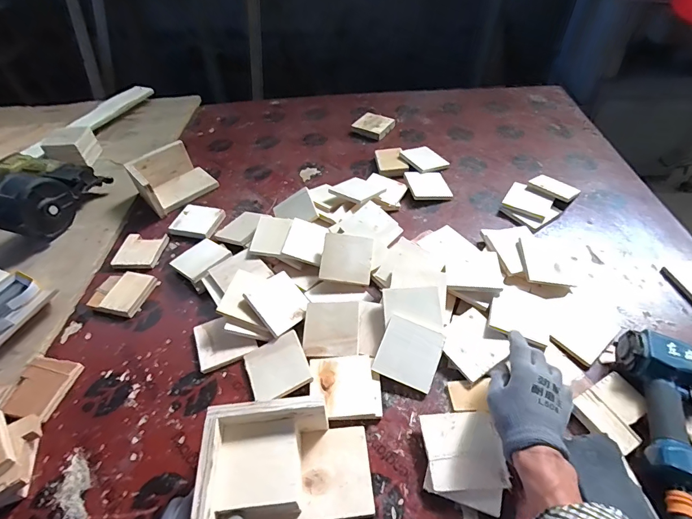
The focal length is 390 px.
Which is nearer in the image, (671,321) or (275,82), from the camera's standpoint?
(671,321)

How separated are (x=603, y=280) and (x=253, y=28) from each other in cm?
199.4

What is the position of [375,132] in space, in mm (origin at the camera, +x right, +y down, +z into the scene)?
(79, -332, 1028)

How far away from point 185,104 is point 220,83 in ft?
2.850

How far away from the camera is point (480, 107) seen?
3.696 ft

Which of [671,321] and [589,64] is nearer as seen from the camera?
[671,321]

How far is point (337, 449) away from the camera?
0.508m

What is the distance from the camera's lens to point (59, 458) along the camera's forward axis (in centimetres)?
52.4

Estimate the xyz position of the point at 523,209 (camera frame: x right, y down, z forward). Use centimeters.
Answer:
(36.6, -10.2, 80.9)

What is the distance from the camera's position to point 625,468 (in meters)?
0.467

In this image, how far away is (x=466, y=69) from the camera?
1851 millimetres

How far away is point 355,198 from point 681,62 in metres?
1.455

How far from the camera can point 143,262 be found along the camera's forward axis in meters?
0.755

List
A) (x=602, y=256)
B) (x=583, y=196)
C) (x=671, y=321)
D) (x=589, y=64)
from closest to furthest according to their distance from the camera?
(x=671, y=321), (x=602, y=256), (x=583, y=196), (x=589, y=64)

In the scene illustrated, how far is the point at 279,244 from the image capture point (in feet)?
2.366

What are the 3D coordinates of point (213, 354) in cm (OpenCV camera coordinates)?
(-20.7, 14.8, 61.1)

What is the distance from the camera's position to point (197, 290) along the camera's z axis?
27.67 inches

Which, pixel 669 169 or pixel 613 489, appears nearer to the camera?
pixel 613 489

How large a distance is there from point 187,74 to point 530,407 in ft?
6.091

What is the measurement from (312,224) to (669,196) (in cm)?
178.0

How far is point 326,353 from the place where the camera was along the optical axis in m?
0.604

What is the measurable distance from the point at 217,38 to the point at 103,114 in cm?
96.6

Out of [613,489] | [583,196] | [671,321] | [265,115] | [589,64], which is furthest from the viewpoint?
[589,64]
